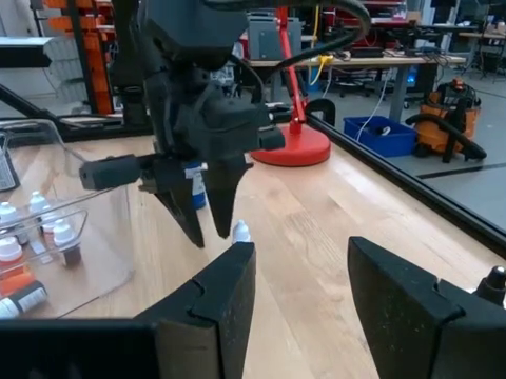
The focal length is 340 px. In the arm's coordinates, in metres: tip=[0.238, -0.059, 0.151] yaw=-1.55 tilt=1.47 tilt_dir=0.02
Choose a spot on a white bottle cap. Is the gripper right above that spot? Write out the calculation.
White bottle cap: at (239, 232)
Spot straight below the gripper: below the picture
Gap right in the picture: about -0.043 m
Gap up in the picture: about 0.210 m
Picture right, in the arm's axes = (cos(yaw), sin(yaw)) = (cos(-1.55), sin(-1.55)) = (0.021, -1.000)
Picture up, in the arm's axes = (-sin(yaw), cos(yaw)) = (1.000, 0.021)
Move = gap right * picture right + gap up * picture up = -0.043 * (0.021, -1.000) + 0.210 * (1.000, 0.021) = (0.209, 0.047) m
Goal = tip + move = (0.238, -0.059) + (0.209, 0.047) = (0.447, -0.012) m
Length of the move = sqrt(0.209^2 + 0.047^2) = 0.214 m
Lined up (within 0.02 m)? 0.214 >= 0.02, so no
